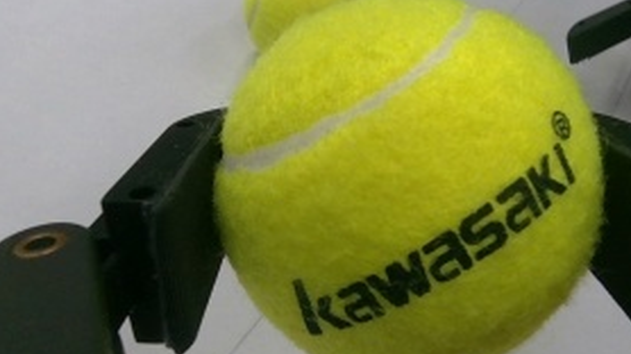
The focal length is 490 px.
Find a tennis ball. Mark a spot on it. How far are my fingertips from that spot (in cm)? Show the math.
Where the fingertips would meet: at (387, 164), depth ≈ 10.8 cm
Tennis ball: at (409, 171), depth ≈ 5.5 cm
Ahead = object depth − fingertip depth = 5.5 − 10.8 = -5.3 cm
Right of the fingertips ≈ 0.0 cm
Down from the fingertips ≈ 0.3 cm
Straight-line distance = √(ahead² + right² + down²) = √((-5.3)² + 0.0² + 0.3²) = 5.3 cm
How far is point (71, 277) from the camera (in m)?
0.063
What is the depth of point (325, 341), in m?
0.066
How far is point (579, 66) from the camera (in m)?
0.338
